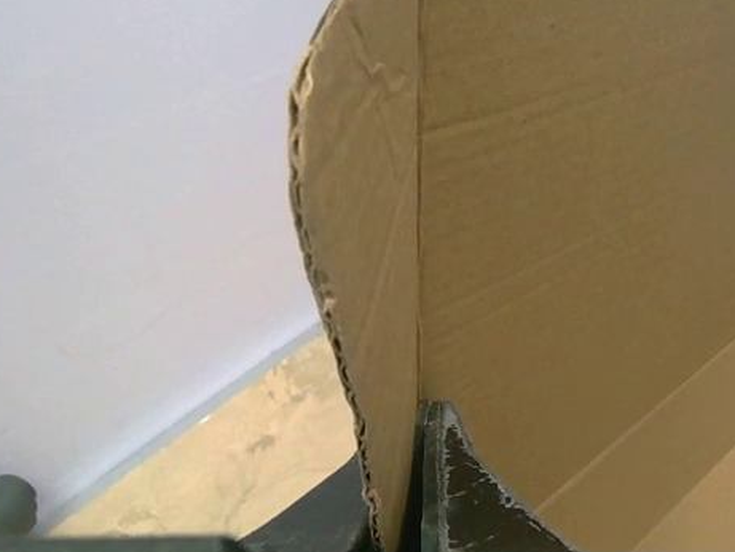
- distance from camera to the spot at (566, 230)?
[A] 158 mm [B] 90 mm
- A
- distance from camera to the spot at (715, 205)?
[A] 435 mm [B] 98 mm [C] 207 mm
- C
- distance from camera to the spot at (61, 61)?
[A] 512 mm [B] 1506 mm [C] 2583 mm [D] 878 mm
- A
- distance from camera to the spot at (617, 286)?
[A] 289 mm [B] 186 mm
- B
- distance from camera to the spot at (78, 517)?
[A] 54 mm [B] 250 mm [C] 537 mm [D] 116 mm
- C
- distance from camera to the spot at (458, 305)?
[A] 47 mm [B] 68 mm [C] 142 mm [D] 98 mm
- C
